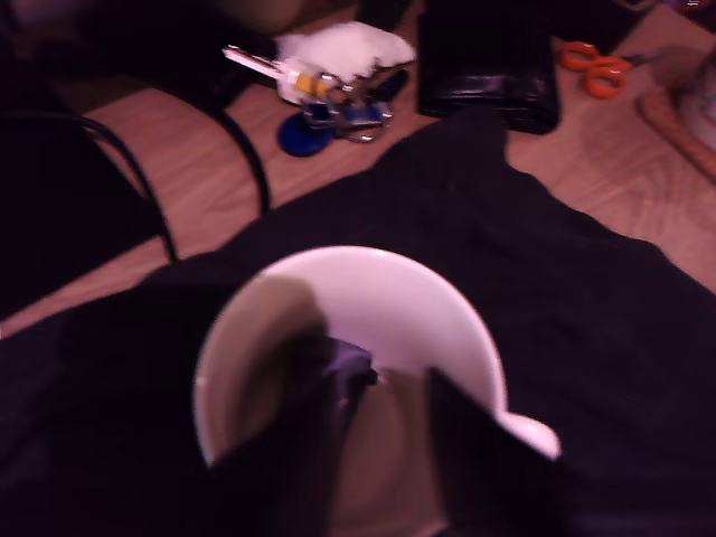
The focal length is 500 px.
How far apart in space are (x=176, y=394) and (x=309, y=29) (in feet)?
0.823

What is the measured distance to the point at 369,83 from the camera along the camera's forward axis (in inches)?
11.87

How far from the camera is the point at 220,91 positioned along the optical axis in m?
0.276

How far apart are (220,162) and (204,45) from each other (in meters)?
0.076

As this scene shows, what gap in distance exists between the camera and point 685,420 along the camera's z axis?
21.4 centimetres

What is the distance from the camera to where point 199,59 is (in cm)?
28.2

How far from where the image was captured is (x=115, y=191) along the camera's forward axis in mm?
236

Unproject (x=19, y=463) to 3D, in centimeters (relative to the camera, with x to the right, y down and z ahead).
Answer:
(-11.2, 6.3, 16.6)

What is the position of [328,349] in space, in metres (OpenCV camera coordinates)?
(-0.012, 0.028, 0.183)

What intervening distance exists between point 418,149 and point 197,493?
0.216 metres

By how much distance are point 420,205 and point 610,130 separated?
178 millimetres

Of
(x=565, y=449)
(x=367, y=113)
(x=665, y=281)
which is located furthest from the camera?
(x=367, y=113)

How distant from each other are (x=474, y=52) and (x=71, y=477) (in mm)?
297

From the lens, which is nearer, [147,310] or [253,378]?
[253,378]

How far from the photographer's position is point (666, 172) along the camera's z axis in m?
0.318

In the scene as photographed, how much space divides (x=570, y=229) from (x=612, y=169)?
0.282 feet

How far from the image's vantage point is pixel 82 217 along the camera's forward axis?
22.6 cm

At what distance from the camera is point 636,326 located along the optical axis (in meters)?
0.230

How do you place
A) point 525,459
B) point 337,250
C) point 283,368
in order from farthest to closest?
point 283,368 > point 337,250 > point 525,459

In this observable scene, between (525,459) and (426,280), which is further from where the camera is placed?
(426,280)

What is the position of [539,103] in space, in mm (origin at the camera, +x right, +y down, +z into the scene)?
(105, -100, 299)

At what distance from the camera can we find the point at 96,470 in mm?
171

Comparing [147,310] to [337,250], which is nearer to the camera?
[337,250]
